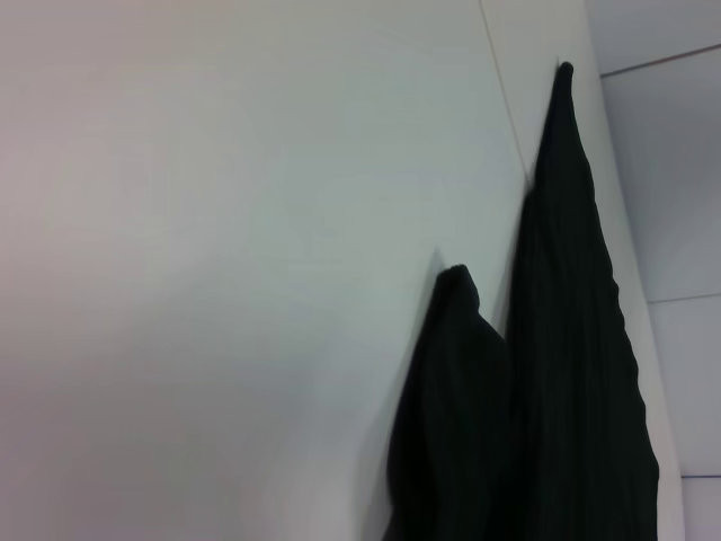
[INFO] pixel <63, 395> depth from viewpoint: 10.5 cm
[INFO] range to the shirt at <563, 373>: 45.0 cm
[INFO] d_depth(pixel <436, 65>, pixel <306, 418>): 14.0 cm
[INFO] pixel <172, 255> range from camera: 13.2 cm
[INFO] pixel <584, 73> depth (from camera): 79.6 cm
[INFO] pixel <135, 55> z distance from camera: 13.0 cm
